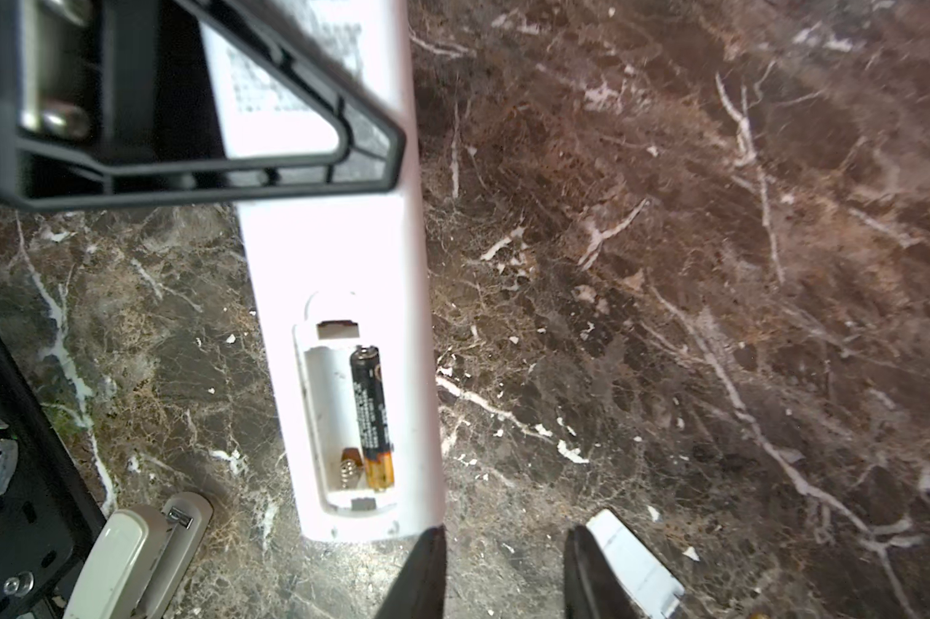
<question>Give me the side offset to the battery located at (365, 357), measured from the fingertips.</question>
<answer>Left 39mm</answer>
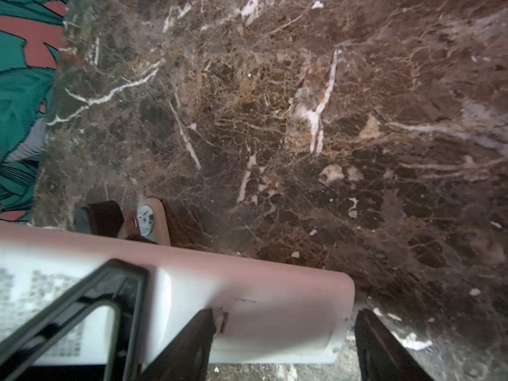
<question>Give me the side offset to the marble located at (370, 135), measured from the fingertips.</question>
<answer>Right 59mm</answer>
